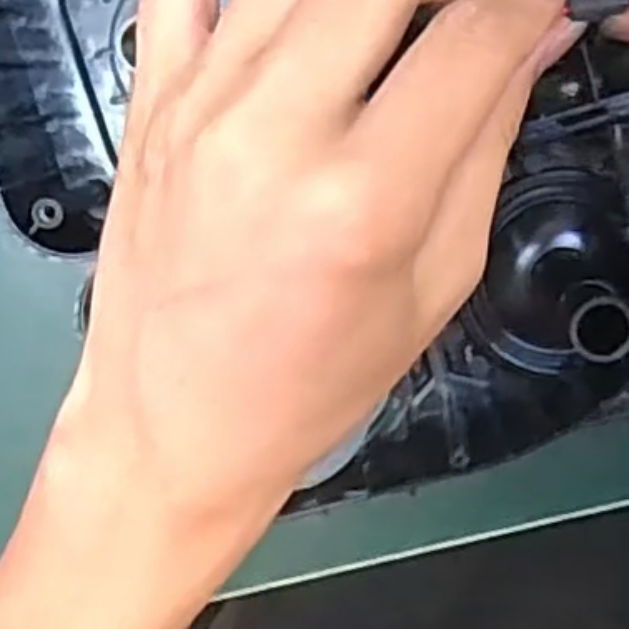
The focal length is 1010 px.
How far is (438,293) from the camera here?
21.7cm

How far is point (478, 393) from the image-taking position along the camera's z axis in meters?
0.31

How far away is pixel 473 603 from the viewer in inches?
13.45

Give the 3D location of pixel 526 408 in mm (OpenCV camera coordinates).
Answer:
(66, 29, 310)

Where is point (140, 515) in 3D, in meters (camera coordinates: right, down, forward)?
(-0.037, 0.043, 0.226)

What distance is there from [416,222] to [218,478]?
71 mm

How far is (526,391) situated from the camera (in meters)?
0.31

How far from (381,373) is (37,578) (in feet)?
0.33

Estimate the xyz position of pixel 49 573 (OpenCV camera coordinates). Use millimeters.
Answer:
(-61, 59, 244)

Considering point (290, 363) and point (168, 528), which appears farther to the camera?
point (168, 528)

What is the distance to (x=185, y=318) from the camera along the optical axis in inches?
7.88

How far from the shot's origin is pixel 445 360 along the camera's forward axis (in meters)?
0.31

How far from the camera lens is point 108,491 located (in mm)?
230

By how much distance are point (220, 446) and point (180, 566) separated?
3.6 cm

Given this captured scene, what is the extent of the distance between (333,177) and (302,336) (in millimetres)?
31

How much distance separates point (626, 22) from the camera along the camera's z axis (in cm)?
21.7

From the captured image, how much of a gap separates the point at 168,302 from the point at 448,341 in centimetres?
12.6

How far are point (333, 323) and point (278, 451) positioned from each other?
38 millimetres

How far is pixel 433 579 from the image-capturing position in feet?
1.17
